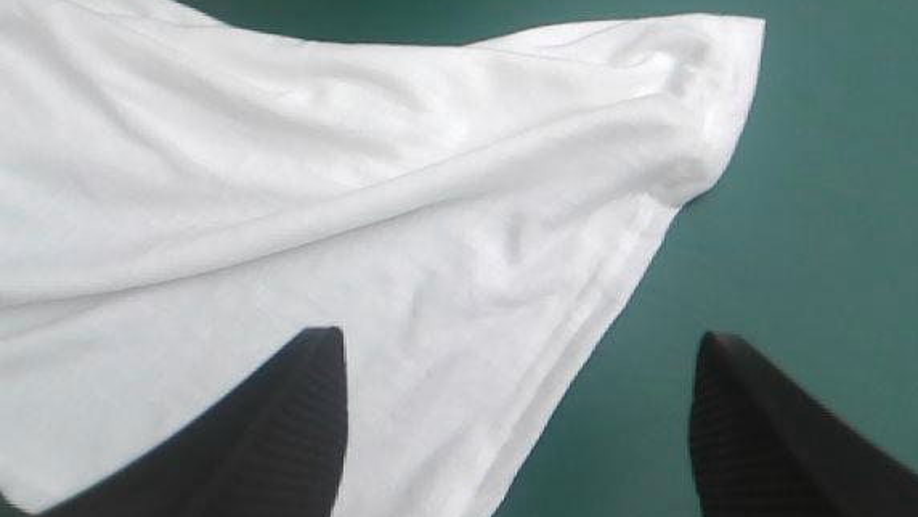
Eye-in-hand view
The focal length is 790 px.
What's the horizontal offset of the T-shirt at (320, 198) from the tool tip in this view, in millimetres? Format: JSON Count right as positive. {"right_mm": -90}
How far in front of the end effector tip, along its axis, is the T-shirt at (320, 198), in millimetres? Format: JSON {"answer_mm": 234}
